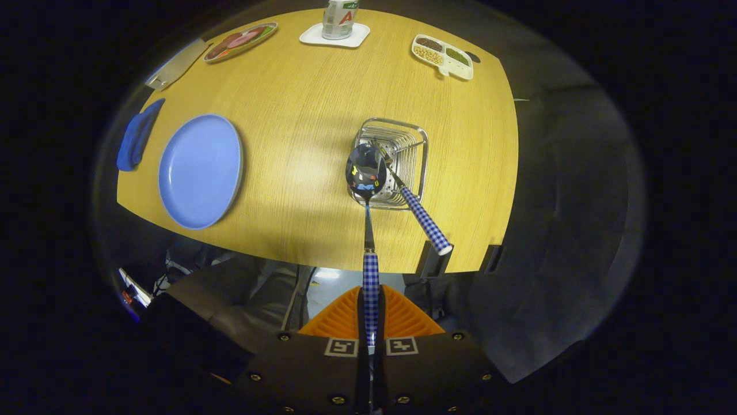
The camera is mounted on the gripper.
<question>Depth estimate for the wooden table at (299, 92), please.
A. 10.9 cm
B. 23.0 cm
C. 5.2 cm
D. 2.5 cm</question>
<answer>B.</answer>
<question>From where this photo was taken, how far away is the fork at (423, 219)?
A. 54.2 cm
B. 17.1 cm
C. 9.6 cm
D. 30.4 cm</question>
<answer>B.</answer>
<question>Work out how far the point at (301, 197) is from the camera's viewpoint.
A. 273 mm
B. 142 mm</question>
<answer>A.</answer>
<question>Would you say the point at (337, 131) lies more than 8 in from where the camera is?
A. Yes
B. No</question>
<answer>A.</answer>
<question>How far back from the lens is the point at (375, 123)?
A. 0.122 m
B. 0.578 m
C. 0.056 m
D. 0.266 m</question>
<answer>D.</answer>
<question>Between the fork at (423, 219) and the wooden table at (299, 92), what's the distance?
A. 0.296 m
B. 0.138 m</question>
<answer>A.</answer>
